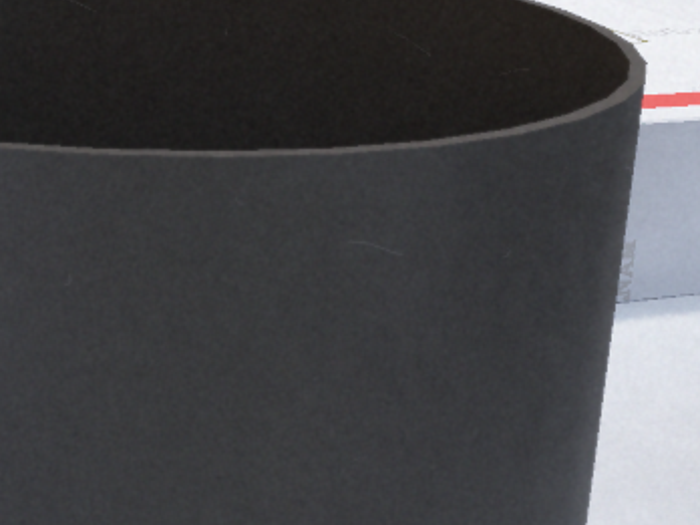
Please determine how far apart the pot near <63, 330> and the spot at <493, 11> are. Answer in cm. -> roughly 17.4 centimeters
Check: the spot at <344, 77> nearer than 100 centimeters to camera? Write 1 for yes and 0 for no. -> 1
How far would I have to move to get from the spot at <344, 77> to the spot at <632, 153> in a straight line? Answer in cm. -> roughly 12.1 centimeters
how far away is the spot at <634, 302> from the camera in this shot
Answer in cm. -> roughly 64.4 centimeters
Report the depth value at the pot near <63, 330>. Answer in cm. -> roughly 31.4 centimeters
